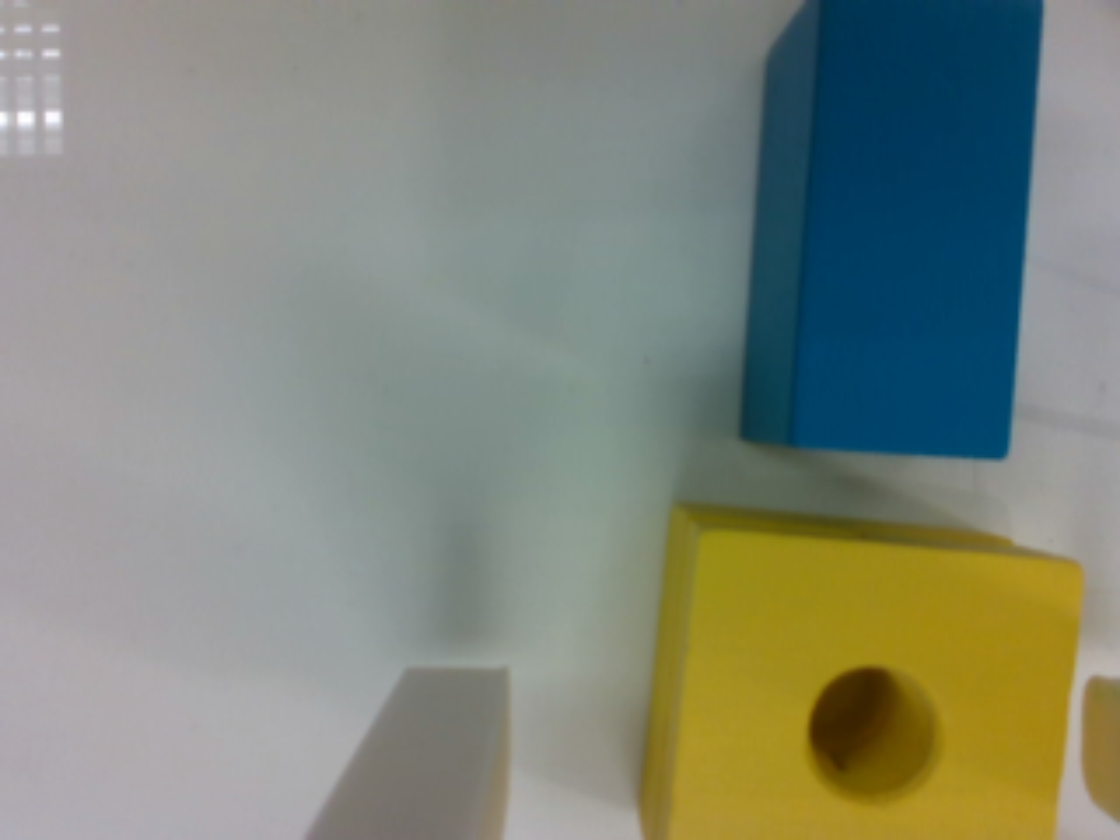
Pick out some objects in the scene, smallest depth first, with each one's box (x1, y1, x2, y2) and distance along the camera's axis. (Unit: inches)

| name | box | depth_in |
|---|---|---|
| blue rectangular block | [742, 0, 1043, 458] | 5.4 |
| yellow block with hole | [640, 508, 1082, 840] | 5.5 |

